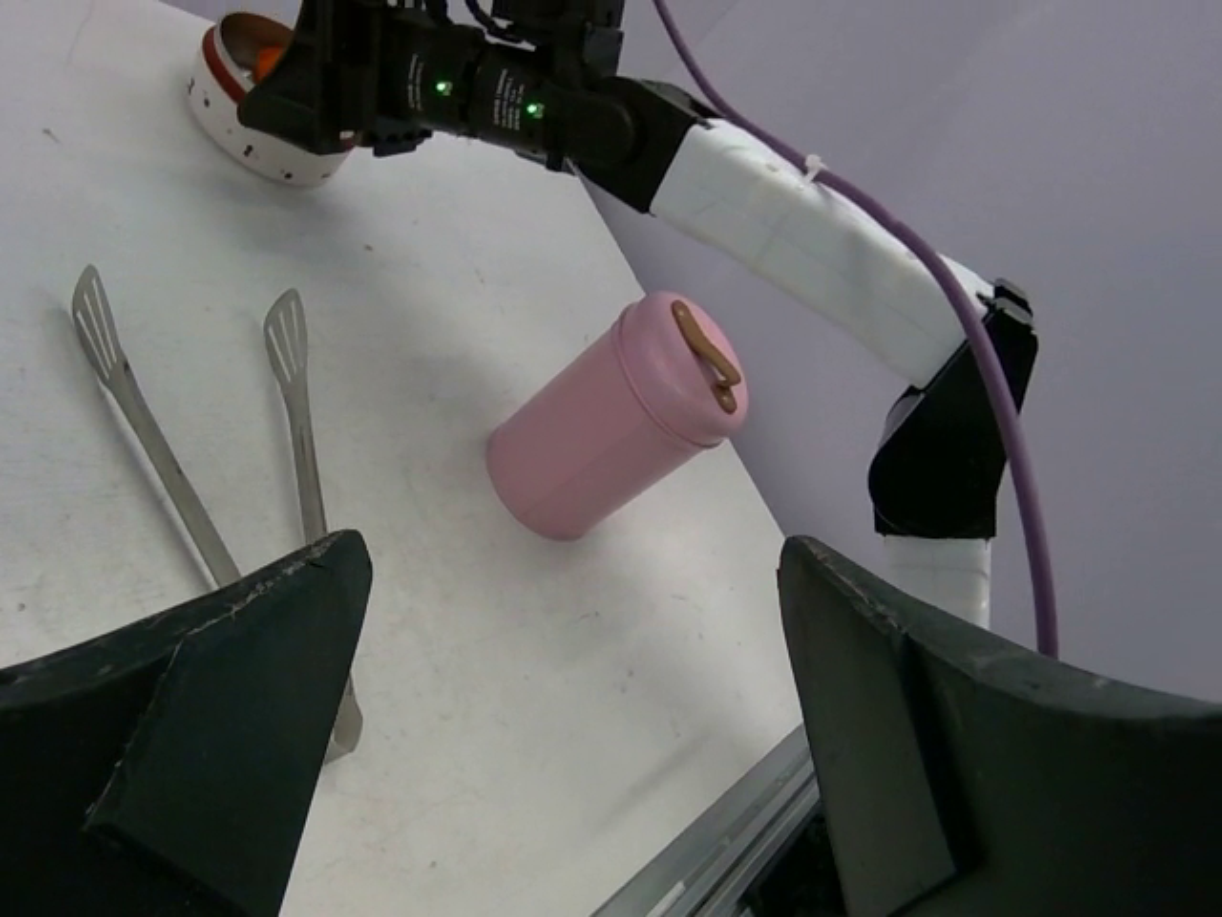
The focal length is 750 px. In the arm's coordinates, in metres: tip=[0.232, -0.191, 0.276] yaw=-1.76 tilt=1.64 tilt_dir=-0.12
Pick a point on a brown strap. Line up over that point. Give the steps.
Brown strap: at (728, 373)
Going straight down, the gripper lands at: (126, 861)
Error right in the picture ~ 0.186 m
Error up in the picture ~ 0.288 m
Picture right, in the arm's axes = (cos(yaw), sin(yaw)) = (cos(-1.76), sin(-1.76)) = (-0.188, -0.982)
Picture up, in the arm's axes = (-sin(yaw), cos(yaw)) = (0.982, -0.188)
Move = error right * picture right + error up * picture up = 0.186 * (-0.188, -0.982) + 0.288 * (0.982, -0.188) = (0.248, -0.237) m
Goal = tip + move = (0.232, -0.191) + (0.248, -0.237) = (0.480, -0.428) m
Distance to move = sqrt(0.248**2 + (-0.237)**2) = 0.343 m
Lined up already (within 0.02 m)? 0.343 >= 0.02, so no
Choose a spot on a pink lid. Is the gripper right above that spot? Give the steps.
Pink lid: at (680, 363)
Going straight down, the gripper lands at: (126, 861)
Error right in the picture ~ 0.152 m
Error up in the picture ~ 0.277 m
Picture right, in the arm's axes = (cos(yaw), sin(yaw)) = (cos(-1.76), sin(-1.76)) = (-0.188, -0.982)
Picture up, in the arm's axes = (-sin(yaw), cos(yaw)) = (0.982, -0.188)
Move = error right * picture right + error up * picture up = 0.152 * (-0.188, -0.982) + 0.277 * (0.982, -0.188) = (0.243, -0.201) m
Goal = tip + move = (0.232, -0.191) + (0.243, -0.201) = (0.475, -0.392) m
Distance to move = sqrt(0.243**2 + (-0.201)**2) = 0.315 m
Lined up (within 0.02 m)? 0.315 >= 0.02, so no
